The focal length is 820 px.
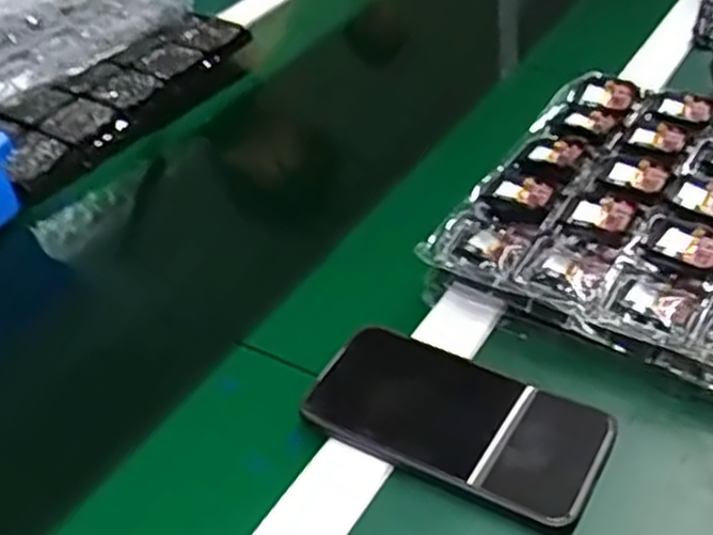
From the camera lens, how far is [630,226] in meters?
0.49

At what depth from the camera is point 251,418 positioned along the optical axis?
0.49m

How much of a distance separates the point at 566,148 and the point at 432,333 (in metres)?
0.16

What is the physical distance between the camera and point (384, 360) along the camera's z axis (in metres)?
0.47

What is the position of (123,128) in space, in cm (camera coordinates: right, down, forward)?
(-19.8, -11.9, 73.1)

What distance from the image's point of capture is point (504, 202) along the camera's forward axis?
52.3 cm

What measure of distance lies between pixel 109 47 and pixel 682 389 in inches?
23.34

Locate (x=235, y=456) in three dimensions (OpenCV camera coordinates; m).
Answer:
(-0.069, 0.109, 0.479)

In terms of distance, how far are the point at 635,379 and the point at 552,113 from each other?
237 mm

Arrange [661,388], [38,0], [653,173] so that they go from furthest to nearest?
[38,0], [653,173], [661,388]

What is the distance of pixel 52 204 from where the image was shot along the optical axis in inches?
27.34

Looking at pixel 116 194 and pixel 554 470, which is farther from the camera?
pixel 116 194

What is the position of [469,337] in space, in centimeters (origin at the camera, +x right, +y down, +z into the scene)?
(7.2, 4.5, 51.9)

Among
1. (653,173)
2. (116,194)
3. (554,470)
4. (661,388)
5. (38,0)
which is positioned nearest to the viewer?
(554,470)

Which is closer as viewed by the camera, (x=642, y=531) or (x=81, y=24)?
(x=642, y=531)

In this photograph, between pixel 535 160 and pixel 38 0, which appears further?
pixel 38 0

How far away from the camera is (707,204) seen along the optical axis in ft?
1.62

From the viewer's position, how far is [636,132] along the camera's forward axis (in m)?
0.56

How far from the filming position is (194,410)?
1.610 ft

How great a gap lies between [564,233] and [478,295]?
6.6 centimetres

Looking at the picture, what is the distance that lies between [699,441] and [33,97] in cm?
62.5

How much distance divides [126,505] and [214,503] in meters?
0.05

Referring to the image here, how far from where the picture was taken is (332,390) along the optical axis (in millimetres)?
456
